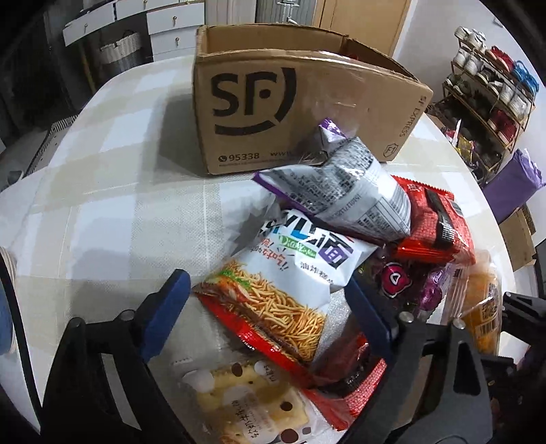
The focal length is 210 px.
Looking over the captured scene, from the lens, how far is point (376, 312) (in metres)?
0.073

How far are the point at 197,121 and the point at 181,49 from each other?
1.628 metres

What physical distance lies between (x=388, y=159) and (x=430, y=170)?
0.331 ft

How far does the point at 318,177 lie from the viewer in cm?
10.9

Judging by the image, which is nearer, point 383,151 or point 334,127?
point 334,127

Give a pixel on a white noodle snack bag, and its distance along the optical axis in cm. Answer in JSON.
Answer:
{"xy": [289, 290], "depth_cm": 10.6}

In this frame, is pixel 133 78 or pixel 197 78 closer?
pixel 197 78

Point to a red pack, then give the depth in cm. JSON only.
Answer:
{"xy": [433, 222], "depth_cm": 11.2}

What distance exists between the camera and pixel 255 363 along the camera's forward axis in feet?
0.368

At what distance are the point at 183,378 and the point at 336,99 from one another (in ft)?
0.793

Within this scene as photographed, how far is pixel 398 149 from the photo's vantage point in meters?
0.216

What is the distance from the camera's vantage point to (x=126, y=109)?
269 millimetres

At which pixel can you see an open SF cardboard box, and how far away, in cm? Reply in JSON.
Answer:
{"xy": [273, 101], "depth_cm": 14.1}

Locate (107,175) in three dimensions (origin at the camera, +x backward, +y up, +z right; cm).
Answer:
(-19.5, 4.8, -19.4)

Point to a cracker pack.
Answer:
[249,403]

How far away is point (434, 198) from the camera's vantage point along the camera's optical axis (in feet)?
0.422

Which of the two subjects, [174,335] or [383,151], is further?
[383,151]

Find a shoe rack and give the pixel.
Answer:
(488, 101)

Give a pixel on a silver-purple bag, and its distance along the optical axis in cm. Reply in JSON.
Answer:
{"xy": [344, 195], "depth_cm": 10.7}

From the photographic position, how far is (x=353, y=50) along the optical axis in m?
0.227

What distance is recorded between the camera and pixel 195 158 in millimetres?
215

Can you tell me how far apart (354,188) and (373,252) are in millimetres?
61

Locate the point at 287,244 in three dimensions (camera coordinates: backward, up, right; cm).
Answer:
(-11.5, -1.6, 1.1)
